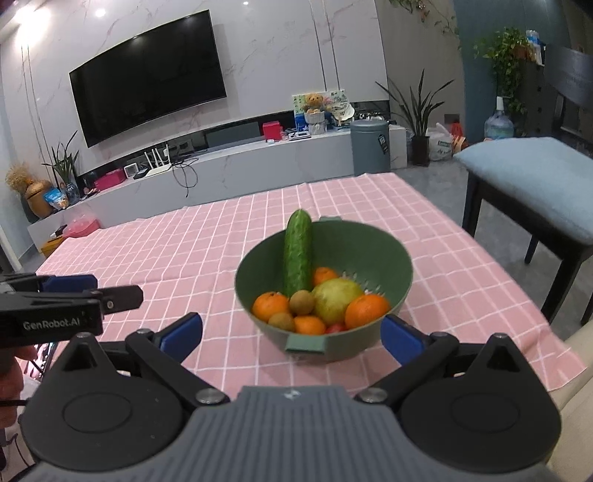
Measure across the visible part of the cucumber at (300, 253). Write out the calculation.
Real size ~ 3.3 cm
Edge pixels: (284, 253), (311, 253)
Size in pixels = 311 - 284 = 27 px
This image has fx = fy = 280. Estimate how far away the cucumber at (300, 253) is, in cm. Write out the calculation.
Depth = focal length * real size / size in pixels = 280 * 3.3 / 27 = 34.2 cm
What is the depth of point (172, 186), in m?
1.785
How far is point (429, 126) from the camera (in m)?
1.931
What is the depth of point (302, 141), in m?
1.721
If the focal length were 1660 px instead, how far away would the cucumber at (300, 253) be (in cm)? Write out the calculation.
Depth = focal length * real size / size in pixels = 1660 * 3.3 / 27 = 202.9 cm
